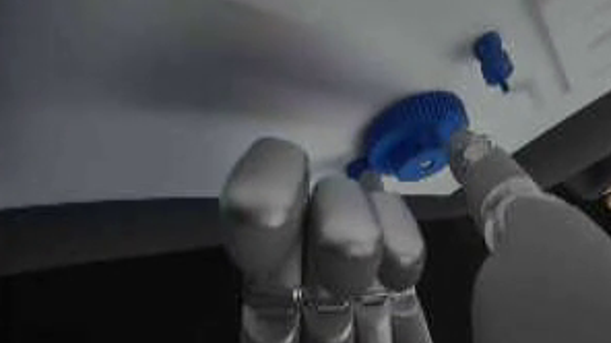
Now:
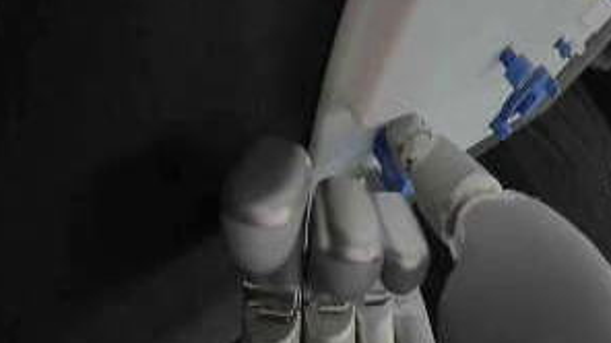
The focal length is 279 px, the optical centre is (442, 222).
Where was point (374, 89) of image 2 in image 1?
moved
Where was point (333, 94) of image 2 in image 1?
moved
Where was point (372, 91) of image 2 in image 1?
moved
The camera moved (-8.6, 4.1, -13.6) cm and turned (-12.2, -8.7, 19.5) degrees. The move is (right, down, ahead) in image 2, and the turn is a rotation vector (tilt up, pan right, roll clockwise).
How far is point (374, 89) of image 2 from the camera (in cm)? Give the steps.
Same point in image 1: it moved, so can't triangulate
Depth ≈ 6.5 cm
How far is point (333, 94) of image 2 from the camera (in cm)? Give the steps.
Same point in image 1: it moved, so can't triangulate
Depth ≈ 7.2 cm
